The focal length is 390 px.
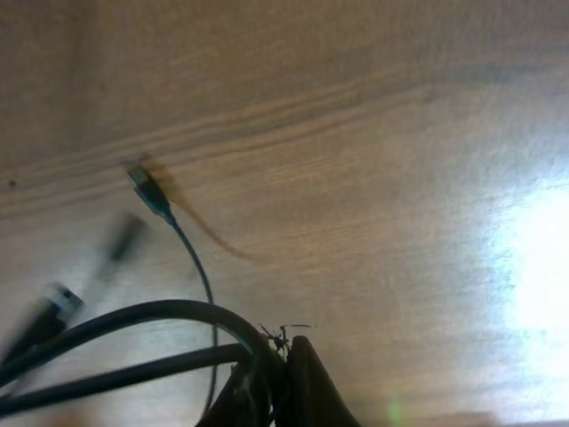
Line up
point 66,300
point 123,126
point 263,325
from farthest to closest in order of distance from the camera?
1. point 66,300
2. point 263,325
3. point 123,126

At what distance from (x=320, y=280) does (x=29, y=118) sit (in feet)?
0.82

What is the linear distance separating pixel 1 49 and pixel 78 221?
13.3 cm

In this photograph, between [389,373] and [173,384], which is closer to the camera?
[389,373]

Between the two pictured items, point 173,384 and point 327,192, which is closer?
point 327,192

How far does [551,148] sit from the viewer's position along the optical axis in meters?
0.23

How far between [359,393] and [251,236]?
0.591 ft

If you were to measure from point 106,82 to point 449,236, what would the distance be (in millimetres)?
258

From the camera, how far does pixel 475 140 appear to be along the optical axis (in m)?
0.24

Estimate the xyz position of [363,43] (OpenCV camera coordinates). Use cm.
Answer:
(4.6, -9.9, 22.3)

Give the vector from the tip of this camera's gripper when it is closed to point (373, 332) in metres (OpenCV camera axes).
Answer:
(0.073, 0.063, 0.219)

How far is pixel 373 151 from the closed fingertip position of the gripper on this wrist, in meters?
0.18

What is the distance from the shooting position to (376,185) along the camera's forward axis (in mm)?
260

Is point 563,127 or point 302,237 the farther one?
point 302,237

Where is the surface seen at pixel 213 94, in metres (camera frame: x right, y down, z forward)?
(-0.046, -0.078, 0.251)

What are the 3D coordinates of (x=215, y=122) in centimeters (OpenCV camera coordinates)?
(-4.7, -6.1, 25.9)

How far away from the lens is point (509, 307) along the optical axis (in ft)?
0.93

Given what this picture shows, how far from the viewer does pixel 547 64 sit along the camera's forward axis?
0.21 metres

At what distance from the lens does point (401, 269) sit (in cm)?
28.4

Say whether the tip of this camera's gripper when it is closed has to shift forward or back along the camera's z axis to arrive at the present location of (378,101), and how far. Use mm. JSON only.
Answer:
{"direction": "forward", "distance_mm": 141}

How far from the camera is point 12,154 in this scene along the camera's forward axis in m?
0.30

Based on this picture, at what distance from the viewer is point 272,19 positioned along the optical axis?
0.23 meters

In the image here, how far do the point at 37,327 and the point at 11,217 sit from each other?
12.5 cm

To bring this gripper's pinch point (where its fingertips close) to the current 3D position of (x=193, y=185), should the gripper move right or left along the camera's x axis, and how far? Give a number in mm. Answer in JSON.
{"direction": "left", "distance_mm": 67}

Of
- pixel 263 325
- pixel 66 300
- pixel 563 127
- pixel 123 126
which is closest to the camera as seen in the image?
pixel 563 127

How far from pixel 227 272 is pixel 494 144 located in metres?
0.21

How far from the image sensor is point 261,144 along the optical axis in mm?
260
